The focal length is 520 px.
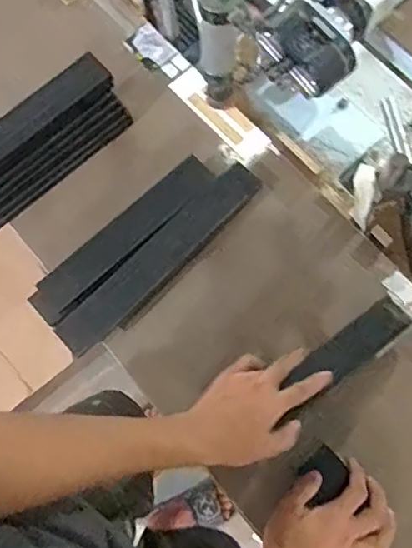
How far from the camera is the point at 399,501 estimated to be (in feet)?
2.21

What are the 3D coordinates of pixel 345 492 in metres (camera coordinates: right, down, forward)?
(0.168, 0.262, 0.629)

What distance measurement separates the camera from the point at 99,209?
0.82 meters

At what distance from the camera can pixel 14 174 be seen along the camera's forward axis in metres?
0.74

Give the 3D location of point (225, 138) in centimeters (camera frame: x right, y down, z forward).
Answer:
(3.0, -20.8, 79.6)

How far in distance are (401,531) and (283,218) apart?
44.1cm

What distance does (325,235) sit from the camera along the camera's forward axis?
75.1cm

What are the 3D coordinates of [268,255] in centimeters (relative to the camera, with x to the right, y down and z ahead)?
(9.2, -2.8, 76.7)

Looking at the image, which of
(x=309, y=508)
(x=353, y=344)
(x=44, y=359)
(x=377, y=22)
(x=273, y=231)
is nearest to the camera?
(x=309, y=508)

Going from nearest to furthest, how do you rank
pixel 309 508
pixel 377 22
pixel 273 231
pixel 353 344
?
1. pixel 309 508
2. pixel 353 344
3. pixel 273 231
4. pixel 377 22

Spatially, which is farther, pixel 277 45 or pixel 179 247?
pixel 277 45

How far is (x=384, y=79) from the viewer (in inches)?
44.03

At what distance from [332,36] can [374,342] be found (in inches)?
18.61

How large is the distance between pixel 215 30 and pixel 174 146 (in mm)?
235

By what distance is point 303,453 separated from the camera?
69.6cm

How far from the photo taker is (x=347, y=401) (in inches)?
27.88

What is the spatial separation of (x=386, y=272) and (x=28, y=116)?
53.9 cm

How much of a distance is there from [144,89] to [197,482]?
1.10 metres

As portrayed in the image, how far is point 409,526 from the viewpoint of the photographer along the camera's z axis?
659 millimetres

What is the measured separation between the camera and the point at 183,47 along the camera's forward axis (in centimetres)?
88.3

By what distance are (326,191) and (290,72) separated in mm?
210

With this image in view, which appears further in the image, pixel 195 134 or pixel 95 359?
pixel 95 359

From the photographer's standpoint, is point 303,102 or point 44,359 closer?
point 303,102
